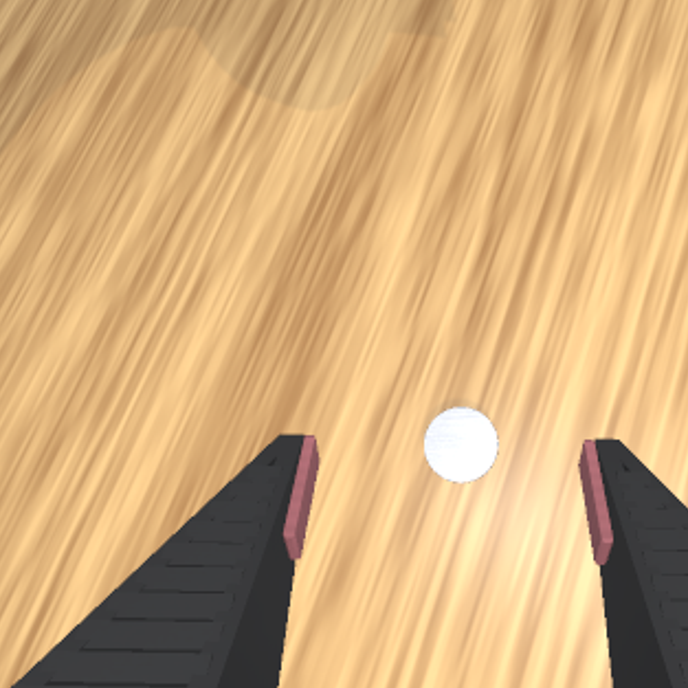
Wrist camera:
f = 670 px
(1) i need the depth for the spot at pixel (515, 403)
Roughly is fine.
Solution: around 22 cm
(2) i need the depth for the coin at (460, 445)
Roughly is fine.
Solution: around 22 cm
(3) i need the depth for the spot at pixel (330, 170)
Roughly is fine.
Solution: around 27 cm
(4) i need the depth for the spot at pixel (361, 262)
Roughly is fine.
Solution: around 25 cm
(5) i need the depth for the spot at pixel (231, 71)
Roughly is fine.
Solution: around 29 cm
(6) i need the depth for the spot at pixel (414, 328)
Roughly is fine.
Solution: around 24 cm
(7) Looking at this photo, what's the depth of the spot at pixel (453, 269)? Roughly is fine.
Solution: around 24 cm
(8) How far is the spot at pixel (491, 634) located from the coin at (460, 445)? Roughly is fine.
Solution: around 6 cm
